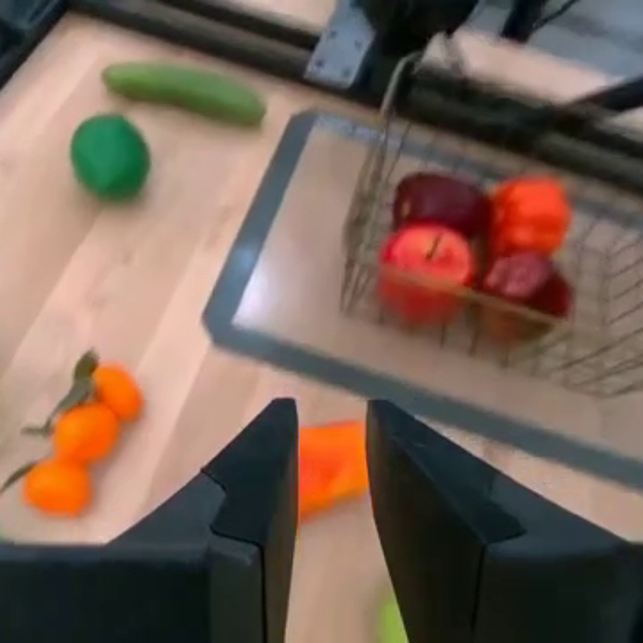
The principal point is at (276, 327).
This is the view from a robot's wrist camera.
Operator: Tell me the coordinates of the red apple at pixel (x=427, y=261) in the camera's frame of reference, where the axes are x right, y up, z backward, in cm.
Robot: [11.8, 5.1, -45.0]
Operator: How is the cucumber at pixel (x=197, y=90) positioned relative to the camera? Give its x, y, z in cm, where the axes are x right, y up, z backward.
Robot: [-7.7, 23.1, -56.4]
